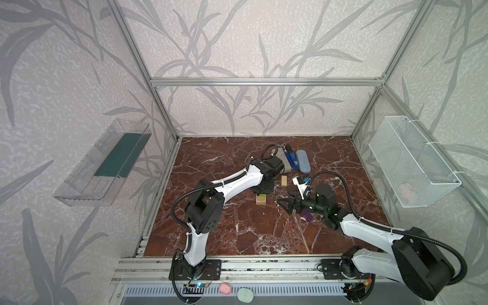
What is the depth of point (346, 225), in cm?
60.1
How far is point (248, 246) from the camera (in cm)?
81.4
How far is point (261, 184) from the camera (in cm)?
72.5
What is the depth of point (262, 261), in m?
0.787
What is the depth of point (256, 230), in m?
0.858
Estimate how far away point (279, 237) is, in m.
0.840
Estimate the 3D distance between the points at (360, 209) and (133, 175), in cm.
110.4
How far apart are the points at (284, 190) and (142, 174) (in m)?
0.725
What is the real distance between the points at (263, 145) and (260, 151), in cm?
5.3
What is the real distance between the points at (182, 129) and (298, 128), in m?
0.770
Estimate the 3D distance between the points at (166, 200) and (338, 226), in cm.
80.1
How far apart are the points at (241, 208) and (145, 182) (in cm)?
51.2
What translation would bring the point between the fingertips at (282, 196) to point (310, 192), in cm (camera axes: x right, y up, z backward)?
10.2, 3.2, 7.8
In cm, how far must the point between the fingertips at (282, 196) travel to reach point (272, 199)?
14.0
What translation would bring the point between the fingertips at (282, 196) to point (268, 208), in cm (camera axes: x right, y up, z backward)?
-5.7, -8.3, -9.9
